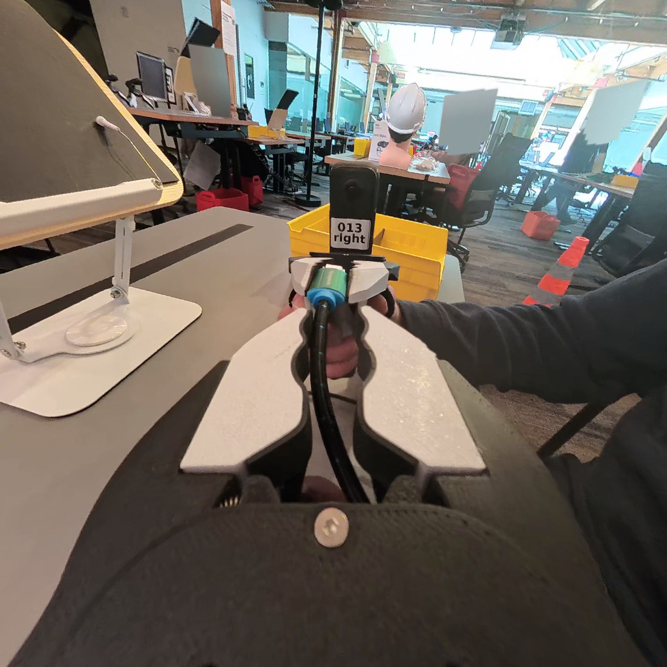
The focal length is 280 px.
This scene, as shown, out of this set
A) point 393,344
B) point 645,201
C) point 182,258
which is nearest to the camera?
point 393,344

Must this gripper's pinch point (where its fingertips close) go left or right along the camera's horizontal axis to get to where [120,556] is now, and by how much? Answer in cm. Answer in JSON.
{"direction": "left", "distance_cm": 3.7}

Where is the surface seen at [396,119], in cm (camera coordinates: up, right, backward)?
(115.2, 33.7, -150.5)

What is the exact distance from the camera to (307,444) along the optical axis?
0.253ft

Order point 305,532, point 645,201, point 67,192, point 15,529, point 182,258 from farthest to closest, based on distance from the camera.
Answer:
1. point 645,201
2. point 182,258
3. point 67,192
4. point 15,529
5. point 305,532

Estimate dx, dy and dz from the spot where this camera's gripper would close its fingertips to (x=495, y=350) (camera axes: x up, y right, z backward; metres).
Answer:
(-0.031, 0.199, -0.203)

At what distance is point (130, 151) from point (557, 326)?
1.855ft

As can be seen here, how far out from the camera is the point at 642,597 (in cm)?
18.6

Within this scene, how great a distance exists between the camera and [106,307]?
0.402 meters

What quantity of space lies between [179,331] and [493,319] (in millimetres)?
417

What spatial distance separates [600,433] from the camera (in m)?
1.269

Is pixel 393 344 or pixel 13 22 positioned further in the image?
pixel 13 22

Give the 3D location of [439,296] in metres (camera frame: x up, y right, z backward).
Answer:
(0.075, 0.218, -0.576)

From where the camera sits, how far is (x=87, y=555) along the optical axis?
0.049 m

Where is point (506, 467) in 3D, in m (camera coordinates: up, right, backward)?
(-0.030, 0.038, -0.062)

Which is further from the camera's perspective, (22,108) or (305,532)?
(22,108)

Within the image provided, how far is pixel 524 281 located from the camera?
2607 mm

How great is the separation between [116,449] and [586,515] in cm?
42.4

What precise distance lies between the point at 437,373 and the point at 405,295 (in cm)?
44.0

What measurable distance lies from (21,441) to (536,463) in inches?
15.02

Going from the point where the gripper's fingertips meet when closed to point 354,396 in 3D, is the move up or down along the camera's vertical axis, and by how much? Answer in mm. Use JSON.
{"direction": "down", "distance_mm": 87}

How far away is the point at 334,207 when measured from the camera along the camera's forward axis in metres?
0.271

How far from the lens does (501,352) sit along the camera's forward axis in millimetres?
344

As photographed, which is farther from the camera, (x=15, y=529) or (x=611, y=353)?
(x=611, y=353)

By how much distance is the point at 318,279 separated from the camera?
15.0cm

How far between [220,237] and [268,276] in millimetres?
236

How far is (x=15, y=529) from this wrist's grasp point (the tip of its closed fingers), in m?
0.281
